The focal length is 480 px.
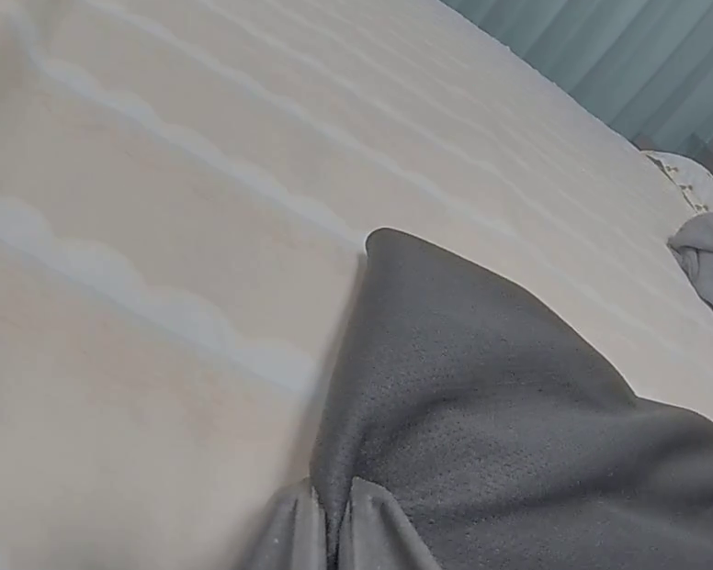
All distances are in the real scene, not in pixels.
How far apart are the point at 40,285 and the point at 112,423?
0.133 feet

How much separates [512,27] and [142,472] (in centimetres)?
168.9

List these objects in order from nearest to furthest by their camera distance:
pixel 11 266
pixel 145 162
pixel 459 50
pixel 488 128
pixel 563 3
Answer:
pixel 11 266 < pixel 145 162 < pixel 488 128 < pixel 459 50 < pixel 563 3

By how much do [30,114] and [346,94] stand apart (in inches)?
7.73

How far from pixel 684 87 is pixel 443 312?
187.3 cm

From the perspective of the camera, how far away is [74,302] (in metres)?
0.109

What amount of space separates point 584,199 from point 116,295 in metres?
0.460

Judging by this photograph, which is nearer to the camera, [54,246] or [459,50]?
[54,246]

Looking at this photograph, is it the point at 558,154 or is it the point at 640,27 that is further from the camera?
the point at 640,27

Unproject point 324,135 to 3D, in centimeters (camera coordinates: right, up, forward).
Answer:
(-1.6, 7.6, 23.5)

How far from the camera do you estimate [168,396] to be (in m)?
0.109

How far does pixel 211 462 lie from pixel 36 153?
10.8 centimetres

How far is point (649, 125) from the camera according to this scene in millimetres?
1571

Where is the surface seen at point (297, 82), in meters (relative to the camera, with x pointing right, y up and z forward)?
(-0.034, 0.117, 0.260)

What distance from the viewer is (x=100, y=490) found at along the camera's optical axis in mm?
87

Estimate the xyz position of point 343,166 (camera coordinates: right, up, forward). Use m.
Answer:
(-0.006, 0.057, 0.226)

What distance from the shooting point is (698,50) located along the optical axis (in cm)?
134.8

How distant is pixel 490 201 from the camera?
0.983 feet

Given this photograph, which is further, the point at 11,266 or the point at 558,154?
the point at 558,154

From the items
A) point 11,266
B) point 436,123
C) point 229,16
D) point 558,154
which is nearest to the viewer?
point 11,266

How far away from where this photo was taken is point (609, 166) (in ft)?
2.344

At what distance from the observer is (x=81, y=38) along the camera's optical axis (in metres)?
0.173

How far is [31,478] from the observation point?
0.263ft
